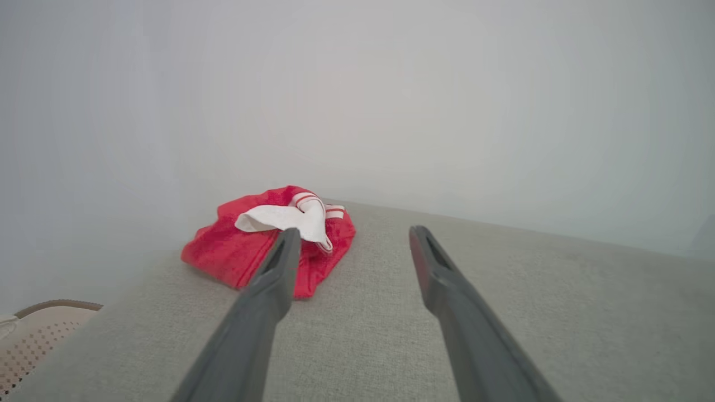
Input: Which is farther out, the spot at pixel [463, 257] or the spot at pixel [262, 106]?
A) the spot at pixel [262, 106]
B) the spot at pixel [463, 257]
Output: A) the spot at pixel [262, 106]
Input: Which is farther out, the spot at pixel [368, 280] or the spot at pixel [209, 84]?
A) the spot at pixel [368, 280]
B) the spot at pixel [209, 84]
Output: B) the spot at pixel [209, 84]
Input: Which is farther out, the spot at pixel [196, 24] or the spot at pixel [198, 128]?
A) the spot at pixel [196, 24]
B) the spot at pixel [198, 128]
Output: B) the spot at pixel [198, 128]
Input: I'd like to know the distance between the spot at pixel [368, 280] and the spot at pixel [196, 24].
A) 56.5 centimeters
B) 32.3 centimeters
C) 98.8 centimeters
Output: A) 56.5 centimeters
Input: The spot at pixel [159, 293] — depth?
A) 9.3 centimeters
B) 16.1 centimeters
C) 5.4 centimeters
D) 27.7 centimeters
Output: D) 27.7 centimeters
